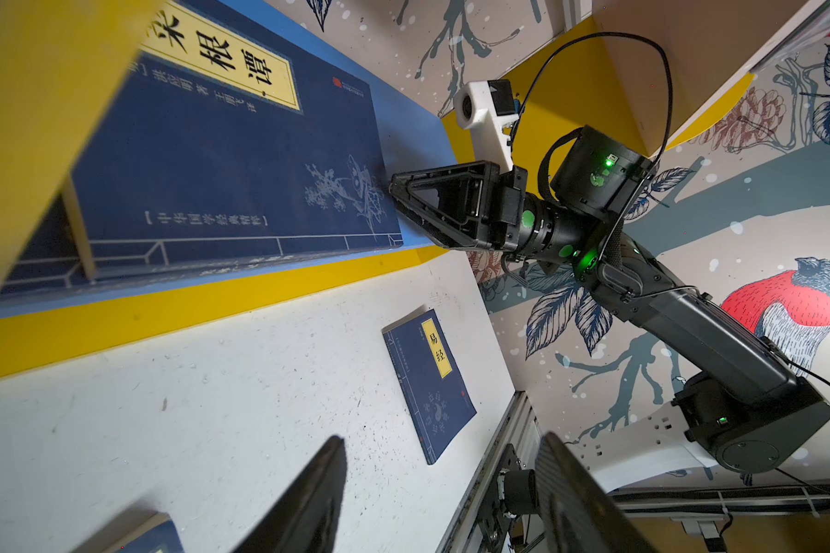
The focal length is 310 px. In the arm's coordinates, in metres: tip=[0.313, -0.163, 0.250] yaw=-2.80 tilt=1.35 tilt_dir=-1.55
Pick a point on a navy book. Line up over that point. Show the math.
Navy book: at (229, 158)
Spot straight below the gripper: (130, 511)
Gap right in the picture: about -0.078 m, after correcting for the viewing angle (in raw pixels, the point is right of the landing spot)
Gap up in the picture: about 0.113 m
Picture right, in the arm's axes = (cos(yaw), sin(yaw)) = (cos(-2.80), sin(-2.80)) = (-0.942, -0.335)
Picture up, in the arm's axes = (-sin(yaw), cos(yaw)) = (0.335, -0.942)
Move = gap right * picture right + gap up * picture up = -0.078 * (-0.942, -0.335) + 0.113 * (0.335, -0.942) = (0.111, -0.080) m
New position = tip + move = (0.313, -0.163) + (0.111, -0.080) = (0.424, -0.243) m
Length of the move = sqrt(0.111^2 + (-0.080)^2) = 0.137 m
Lined up already (within 0.02 m)? 0.137 >= 0.02, so no
